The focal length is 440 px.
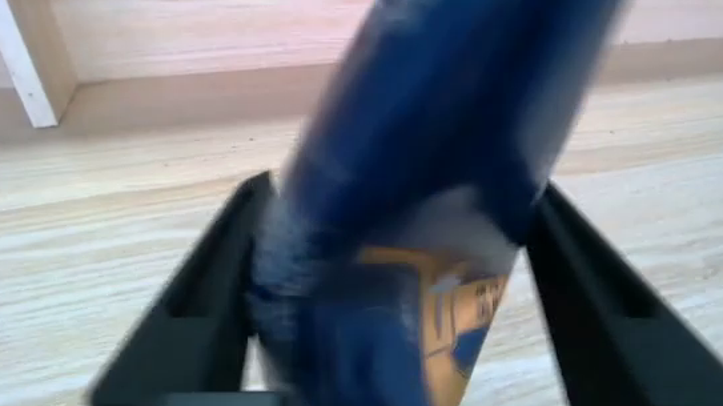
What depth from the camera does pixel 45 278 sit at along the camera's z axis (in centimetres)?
22.2

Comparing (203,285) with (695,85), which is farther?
(695,85)

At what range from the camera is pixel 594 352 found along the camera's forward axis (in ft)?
0.267

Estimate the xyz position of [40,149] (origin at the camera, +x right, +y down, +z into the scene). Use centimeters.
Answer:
(-23.6, -3.9, 32.0)

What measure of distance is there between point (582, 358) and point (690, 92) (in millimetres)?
512

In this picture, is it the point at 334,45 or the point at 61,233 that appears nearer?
the point at 61,233

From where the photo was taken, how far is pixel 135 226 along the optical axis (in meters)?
0.255

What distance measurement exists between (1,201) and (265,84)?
22.9cm

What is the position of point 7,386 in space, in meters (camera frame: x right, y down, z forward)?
(-0.144, 0.075, 0.176)

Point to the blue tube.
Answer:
(432, 177)

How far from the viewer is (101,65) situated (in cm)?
41.3

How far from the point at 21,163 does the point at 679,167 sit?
49.0cm

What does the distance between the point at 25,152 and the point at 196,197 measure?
147mm

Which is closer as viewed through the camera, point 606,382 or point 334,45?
point 606,382

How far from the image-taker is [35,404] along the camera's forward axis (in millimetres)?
171

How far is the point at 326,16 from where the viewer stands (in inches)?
17.36

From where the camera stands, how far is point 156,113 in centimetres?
36.7

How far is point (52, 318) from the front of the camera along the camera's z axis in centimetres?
20.3
